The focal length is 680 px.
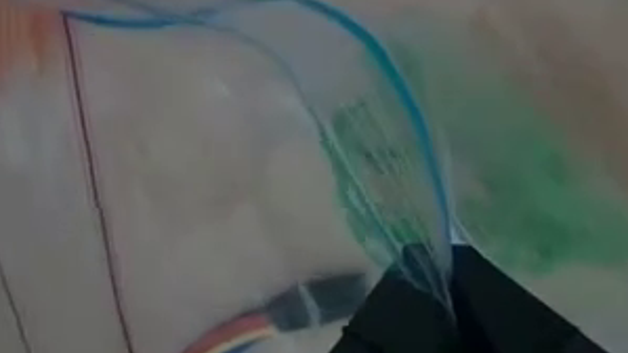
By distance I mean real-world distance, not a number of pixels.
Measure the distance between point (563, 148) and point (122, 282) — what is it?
0.206m

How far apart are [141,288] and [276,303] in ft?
0.220

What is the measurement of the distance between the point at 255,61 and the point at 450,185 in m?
0.094

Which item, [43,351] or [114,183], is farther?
[43,351]

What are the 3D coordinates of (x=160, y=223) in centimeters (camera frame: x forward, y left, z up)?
(31.3, 6.8, -2.1)

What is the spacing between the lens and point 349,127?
27.4 cm

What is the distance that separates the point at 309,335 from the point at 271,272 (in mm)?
31

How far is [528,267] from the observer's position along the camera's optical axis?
0.839ft

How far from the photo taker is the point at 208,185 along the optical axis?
300 mm

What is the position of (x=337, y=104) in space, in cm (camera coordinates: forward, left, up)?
(27.4, -1.0, 2.9)

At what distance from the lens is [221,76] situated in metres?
0.289

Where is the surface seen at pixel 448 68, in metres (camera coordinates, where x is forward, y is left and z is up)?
(0.253, -0.051, 0.041)

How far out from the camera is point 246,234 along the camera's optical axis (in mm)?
298

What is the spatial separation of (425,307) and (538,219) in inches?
7.41

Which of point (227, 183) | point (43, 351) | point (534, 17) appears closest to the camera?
point (534, 17)

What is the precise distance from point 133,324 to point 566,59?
22.5 cm

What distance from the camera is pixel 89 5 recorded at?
306mm

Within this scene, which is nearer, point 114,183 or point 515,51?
point 515,51

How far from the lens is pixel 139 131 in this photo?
308 mm

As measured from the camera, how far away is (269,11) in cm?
27.6

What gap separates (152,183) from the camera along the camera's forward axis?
311 mm

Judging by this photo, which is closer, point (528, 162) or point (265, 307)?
point (528, 162)

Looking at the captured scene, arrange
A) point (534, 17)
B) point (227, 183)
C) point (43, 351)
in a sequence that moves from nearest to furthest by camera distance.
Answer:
point (534, 17), point (227, 183), point (43, 351)
